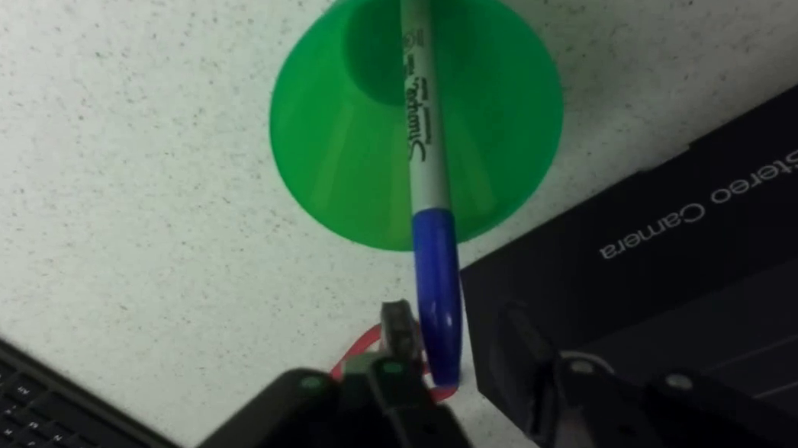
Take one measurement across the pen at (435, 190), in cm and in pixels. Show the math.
Physical size ≈ 1.1 cm
Edge pixels: (411, 192), (449, 189)
Apparent size = √((449 - 411)² + (192 - 189)²) = 38 px
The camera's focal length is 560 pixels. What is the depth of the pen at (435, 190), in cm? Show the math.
Distance from the camera = focal length × physical size / apparent size = 560 × 1.1 / 38 = 16.2 cm
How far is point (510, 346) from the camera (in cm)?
15.7
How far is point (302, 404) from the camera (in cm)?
11.1
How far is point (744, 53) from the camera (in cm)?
20.6
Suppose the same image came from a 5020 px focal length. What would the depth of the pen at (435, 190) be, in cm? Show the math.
Distance from the camera = focal length × physical size / apparent size = 5020 × 1.1 / 38 = 145.3 cm
